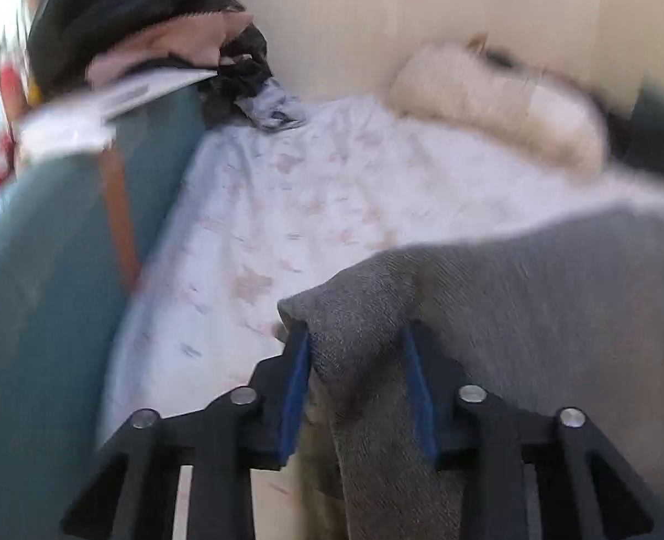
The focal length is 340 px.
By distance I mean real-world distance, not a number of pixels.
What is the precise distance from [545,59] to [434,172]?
97.5cm

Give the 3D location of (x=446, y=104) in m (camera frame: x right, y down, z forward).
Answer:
(0.276, -0.402, 0.724)

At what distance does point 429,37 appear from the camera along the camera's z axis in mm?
878

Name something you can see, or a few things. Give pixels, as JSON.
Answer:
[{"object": "olive garment", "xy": [321, 509]}, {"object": "grey pants", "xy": [546, 289]}]

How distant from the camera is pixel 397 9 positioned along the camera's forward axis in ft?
2.662

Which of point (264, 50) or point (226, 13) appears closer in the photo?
point (226, 13)

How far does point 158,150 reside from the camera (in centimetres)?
44.2

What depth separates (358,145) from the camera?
25.41 inches

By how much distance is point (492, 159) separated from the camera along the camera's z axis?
1.943 ft

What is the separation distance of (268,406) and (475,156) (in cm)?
65.8

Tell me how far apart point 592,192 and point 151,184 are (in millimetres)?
775

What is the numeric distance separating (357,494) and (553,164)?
0.736 meters

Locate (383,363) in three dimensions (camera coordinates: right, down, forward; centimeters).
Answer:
(1.8, 3.4, 11.9)

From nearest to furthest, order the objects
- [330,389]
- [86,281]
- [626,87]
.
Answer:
[330,389] → [86,281] → [626,87]

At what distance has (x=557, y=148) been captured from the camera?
586 millimetres

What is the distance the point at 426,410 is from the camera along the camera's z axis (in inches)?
2.93

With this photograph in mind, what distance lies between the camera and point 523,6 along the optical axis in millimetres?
786
